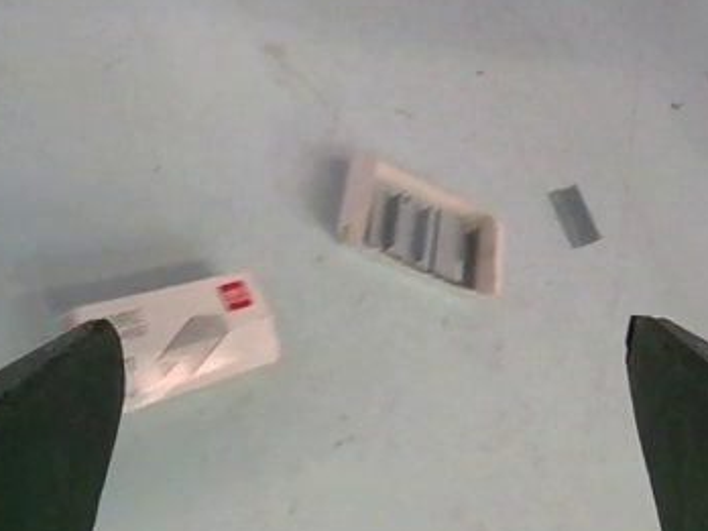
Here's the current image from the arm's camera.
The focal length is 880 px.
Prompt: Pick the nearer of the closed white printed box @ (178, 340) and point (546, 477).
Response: the closed white printed box @ (178, 340)

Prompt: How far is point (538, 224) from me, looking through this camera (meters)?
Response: 0.360 m

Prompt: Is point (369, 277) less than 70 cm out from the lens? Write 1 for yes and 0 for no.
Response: 1

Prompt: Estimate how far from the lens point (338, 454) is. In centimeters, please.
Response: 27.4 cm

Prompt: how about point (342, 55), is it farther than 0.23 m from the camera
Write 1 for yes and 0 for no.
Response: 1

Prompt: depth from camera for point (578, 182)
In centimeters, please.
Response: 38.4 cm

